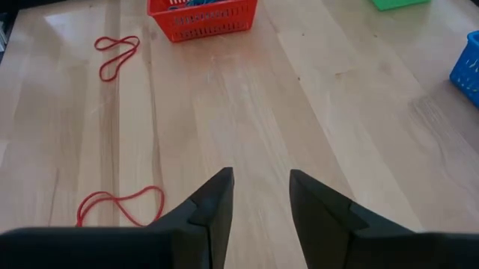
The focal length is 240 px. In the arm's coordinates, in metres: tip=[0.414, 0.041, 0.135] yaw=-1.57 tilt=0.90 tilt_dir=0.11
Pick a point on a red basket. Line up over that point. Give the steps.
Red basket: at (188, 22)
Where the gripper would land: (271, 230)
Gap right in the picture ≈ -0.097 m
Gap up in the picture ≈ 0.264 m
Picture right, in the arm's axes = (cos(yaw), sin(yaw)) = (cos(-1.57), sin(-1.57)) = (0.001, -1.000)
Picture up, in the arm's axes = (-sin(yaw), cos(yaw)) = (1.000, 0.001)
Move = gap right × picture right + gap up × picture up = -0.097 × (0.001, -1.000) + 0.264 × (1.000, 0.001) = (0.264, 0.097) m
Target = tip + move = (0.414, 0.041) + (0.264, 0.097) = (0.678, 0.138) m
Distance to move = √(0.264² + 0.097²) = 0.281 m
Lined up before the move (within 0.02 m)? 0.281 ≥ 0.02, so no
